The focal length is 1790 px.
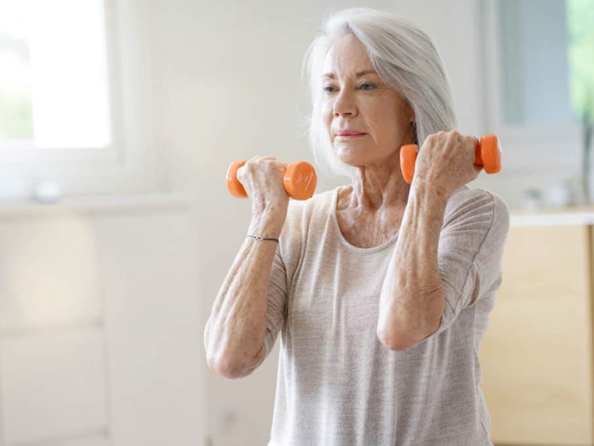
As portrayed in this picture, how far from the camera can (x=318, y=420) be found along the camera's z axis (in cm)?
306

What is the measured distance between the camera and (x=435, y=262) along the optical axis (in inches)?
109

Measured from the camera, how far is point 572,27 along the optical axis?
756 centimetres

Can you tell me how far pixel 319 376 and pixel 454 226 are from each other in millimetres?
353

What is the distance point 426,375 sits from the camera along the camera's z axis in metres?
2.93

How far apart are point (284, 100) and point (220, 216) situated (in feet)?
1.71

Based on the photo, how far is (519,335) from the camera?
6.72 metres

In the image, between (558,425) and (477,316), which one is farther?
(558,425)

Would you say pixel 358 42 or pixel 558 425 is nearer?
pixel 358 42

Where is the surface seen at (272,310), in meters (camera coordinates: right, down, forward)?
(-0.04, 0.15, 3.11)

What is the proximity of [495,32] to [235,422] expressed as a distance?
2.11m

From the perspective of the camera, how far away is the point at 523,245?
21.8 feet

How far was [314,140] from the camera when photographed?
3.61 metres

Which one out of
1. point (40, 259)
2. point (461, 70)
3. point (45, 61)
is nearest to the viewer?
point (40, 259)

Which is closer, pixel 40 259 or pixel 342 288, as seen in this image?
pixel 342 288

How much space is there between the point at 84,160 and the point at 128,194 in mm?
245

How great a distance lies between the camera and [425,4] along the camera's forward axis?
23.5 ft

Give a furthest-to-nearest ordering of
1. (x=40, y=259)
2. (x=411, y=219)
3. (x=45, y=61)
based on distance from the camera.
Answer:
(x=45, y=61)
(x=40, y=259)
(x=411, y=219)

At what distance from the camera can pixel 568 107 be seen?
7.61 m

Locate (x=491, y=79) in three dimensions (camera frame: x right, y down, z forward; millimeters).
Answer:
(828, -606, 7601)

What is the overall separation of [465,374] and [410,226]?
1.01ft

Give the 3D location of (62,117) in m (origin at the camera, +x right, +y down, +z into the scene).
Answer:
(-0.79, -0.36, 6.07)

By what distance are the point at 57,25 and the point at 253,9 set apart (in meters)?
0.86
